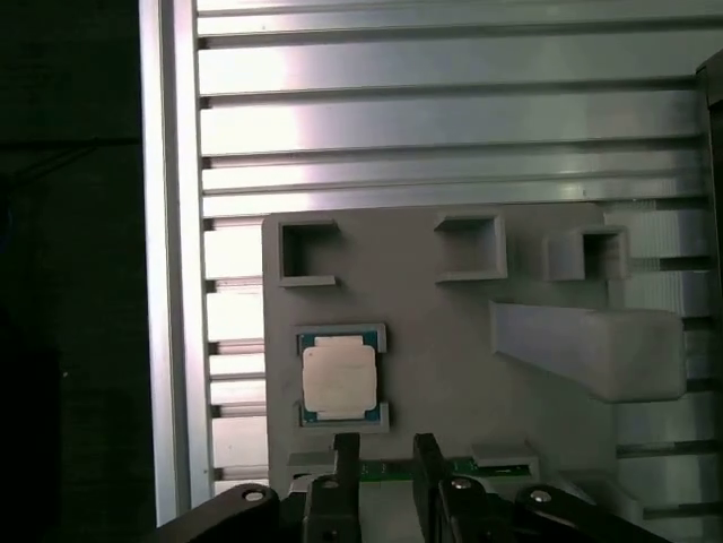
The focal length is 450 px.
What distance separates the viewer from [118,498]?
1.096m

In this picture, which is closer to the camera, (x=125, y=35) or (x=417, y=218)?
(x=417, y=218)

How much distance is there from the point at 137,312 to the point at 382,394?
1.008 metres

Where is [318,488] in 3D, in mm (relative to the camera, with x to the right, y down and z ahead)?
(-10, 51, 107)

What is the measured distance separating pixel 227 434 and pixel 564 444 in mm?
213

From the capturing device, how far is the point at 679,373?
14.1 centimetres

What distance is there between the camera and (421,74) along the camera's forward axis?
292 mm

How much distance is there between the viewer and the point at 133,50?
113.6 centimetres

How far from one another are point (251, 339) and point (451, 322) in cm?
12.7

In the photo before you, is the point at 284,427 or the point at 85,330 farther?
the point at 85,330

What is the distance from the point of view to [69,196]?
44.26 inches

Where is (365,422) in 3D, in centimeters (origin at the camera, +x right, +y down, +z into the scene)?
(0.4, 8.7, 26.7)

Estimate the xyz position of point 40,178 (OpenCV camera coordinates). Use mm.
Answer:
(-811, -249, 1126)

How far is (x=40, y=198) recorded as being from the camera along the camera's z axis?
3.689 feet

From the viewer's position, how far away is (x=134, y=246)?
1.118 metres

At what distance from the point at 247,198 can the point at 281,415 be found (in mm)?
139

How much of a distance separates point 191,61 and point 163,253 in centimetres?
12.7

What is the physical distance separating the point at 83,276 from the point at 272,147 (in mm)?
1046

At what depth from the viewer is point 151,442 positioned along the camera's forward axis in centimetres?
109.9

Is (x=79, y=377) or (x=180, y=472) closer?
(x=180, y=472)

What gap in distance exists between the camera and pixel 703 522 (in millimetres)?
284
